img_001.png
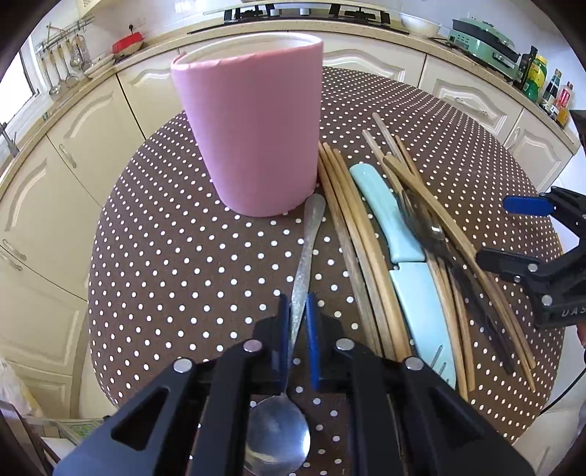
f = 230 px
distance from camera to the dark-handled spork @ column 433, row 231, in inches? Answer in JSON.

{"estimate_in": 4.8}

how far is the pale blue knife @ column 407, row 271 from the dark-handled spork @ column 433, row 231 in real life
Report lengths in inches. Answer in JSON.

{"estimate_in": 1.3}

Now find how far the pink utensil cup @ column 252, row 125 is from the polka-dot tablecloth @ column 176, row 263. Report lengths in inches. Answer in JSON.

{"estimate_in": 3.6}

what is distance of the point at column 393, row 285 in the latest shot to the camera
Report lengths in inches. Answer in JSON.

{"estimate_in": 4.6}

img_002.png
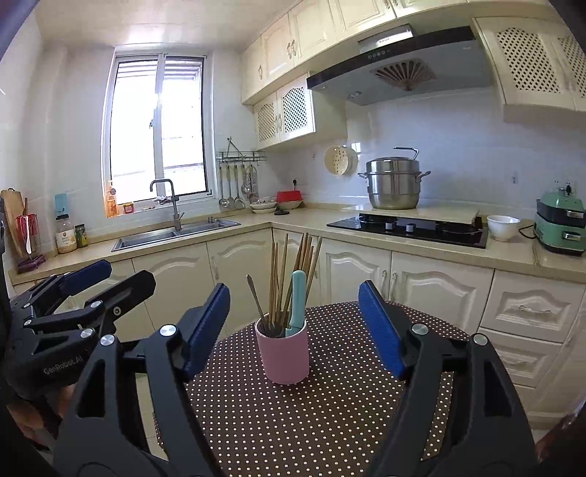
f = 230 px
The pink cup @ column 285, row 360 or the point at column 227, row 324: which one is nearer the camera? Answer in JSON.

{"estimate": "pink cup @ column 285, row 360"}

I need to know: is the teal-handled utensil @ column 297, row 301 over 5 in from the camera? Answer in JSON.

{"estimate": true}

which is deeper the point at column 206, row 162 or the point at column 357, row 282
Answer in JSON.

{"estimate": "point at column 206, row 162"}

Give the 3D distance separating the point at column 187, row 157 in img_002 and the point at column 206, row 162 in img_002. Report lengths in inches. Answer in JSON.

{"estimate_in": 6.5}

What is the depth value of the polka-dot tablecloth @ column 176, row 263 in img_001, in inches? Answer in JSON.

{"estimate_in": 4.9}

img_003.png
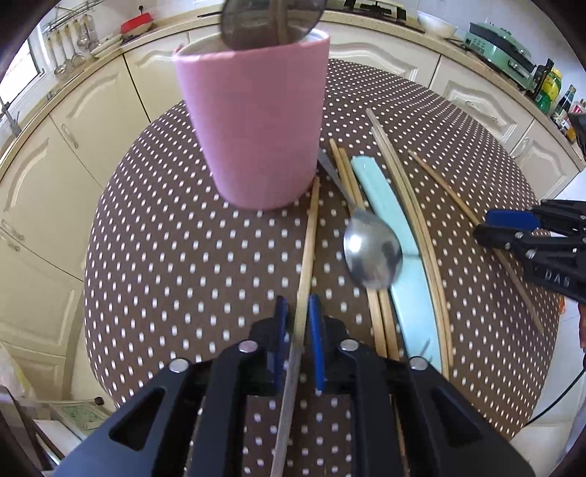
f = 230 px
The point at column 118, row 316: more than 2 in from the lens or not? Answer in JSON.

{"estimate": true}

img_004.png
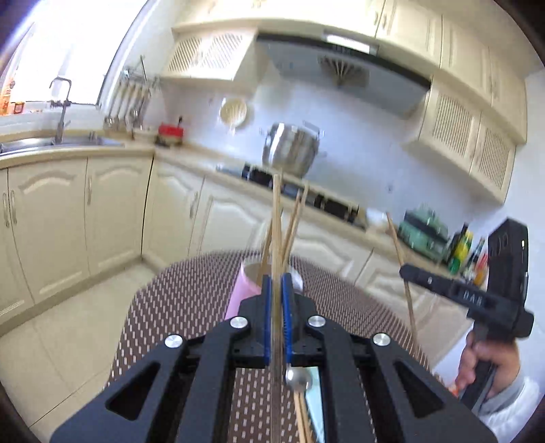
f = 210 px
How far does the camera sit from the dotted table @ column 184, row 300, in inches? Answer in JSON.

{"estimate_in": 11.6}

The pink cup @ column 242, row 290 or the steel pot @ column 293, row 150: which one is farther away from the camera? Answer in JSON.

{"estimate": "steel pot"}

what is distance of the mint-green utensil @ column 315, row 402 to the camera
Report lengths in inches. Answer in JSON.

{"estimate_in": 7.5}

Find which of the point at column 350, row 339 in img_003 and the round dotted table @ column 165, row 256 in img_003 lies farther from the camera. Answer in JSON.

{"estimate": "round dotted table @ column 165, row 256 in img_003"}

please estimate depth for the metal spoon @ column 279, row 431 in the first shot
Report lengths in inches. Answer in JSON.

{"estimate_in": 2.9}

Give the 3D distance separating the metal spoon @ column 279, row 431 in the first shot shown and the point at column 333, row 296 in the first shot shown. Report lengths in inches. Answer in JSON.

{"estimate_in": 2.9}

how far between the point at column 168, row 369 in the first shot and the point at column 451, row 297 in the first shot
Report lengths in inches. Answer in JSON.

{"estimate_in": 5.7}

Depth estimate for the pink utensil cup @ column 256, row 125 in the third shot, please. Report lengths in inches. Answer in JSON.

{"estimate_in": 3.6}

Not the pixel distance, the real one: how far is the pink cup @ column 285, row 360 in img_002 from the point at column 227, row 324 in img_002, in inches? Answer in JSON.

{"estimate_in": 44.1}

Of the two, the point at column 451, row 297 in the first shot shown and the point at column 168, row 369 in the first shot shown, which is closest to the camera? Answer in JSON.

{"estimate": "point at column 168, row 369 in the first shot shown"}

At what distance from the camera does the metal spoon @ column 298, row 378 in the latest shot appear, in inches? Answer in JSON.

{"estimate_in": 8.5}

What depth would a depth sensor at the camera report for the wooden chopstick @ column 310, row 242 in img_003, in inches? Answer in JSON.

{"estimate_in": 5.6}

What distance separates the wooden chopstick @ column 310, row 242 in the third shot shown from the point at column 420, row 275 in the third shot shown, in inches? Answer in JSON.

{"estimate_in": 3.0}

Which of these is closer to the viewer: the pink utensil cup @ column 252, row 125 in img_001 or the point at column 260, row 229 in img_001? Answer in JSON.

{"estimate": "pink utensil cup @ column 252, row 125 in img_001"}

